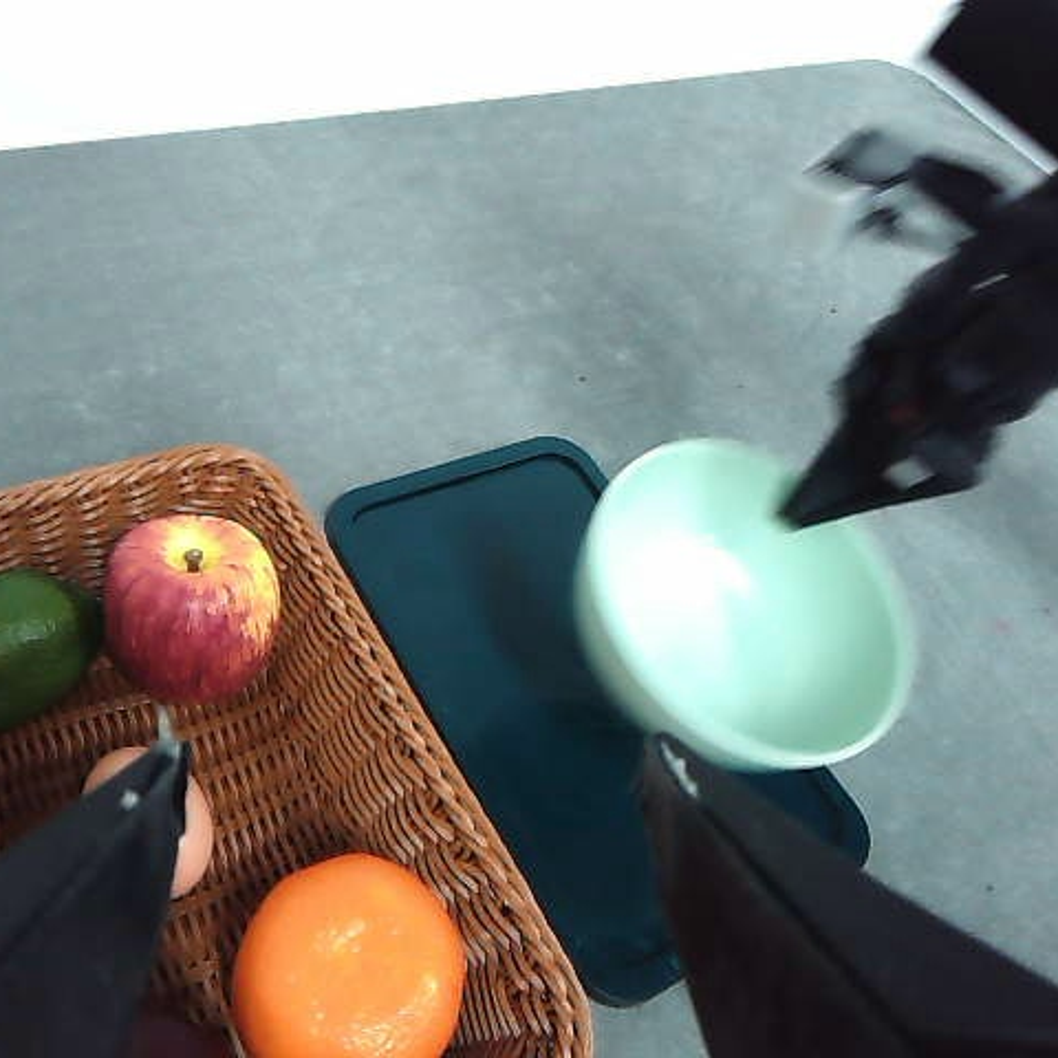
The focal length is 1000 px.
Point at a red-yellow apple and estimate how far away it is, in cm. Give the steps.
Pixel: (192, 583)
Endpoints: (191, 514), (191, 699)
Span in pixels = 699 - 514 = 185 px
Actual span: about 7.5 cm
Depth = focal length * actual span / span in pixels = 1000 * 7.5 / 185 = 40.5 cm
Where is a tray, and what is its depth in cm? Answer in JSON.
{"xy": [457, 552], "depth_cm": 52.3}
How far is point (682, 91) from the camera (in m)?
0.905
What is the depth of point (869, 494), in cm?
40.5
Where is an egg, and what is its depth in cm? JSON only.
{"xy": [199, 865], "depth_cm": 36.0}
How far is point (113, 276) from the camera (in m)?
0.607
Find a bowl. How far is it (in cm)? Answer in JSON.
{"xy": [752, 638], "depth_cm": 46.0}
